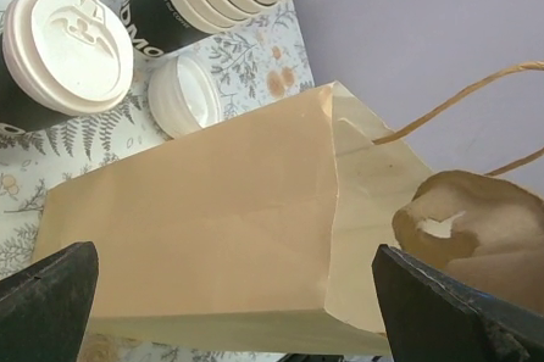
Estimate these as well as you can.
1. If a hook dragged the white lid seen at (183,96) horizontally until it lined up with the picture's centre, would it move right or left?
right
2. To separate the takeout coffee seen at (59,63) from the white lid by inserting the gripper between them, on which side of the takeout coffee does it enter in the image, right or left?
right
3. Which fits the blank to make this true, farther from or closer to: 'the takeout coffee is ___ the camera than the white lid'?
closer to
4. To spot the takeout coffee near the end of an edge-to-edge sweep of the photo, should the sweep begin at the left or right edge?
right
5. In a camera coordinate system whose z axis points into the scene, would the white lid sit at a lower z than the takeout coffee?
no
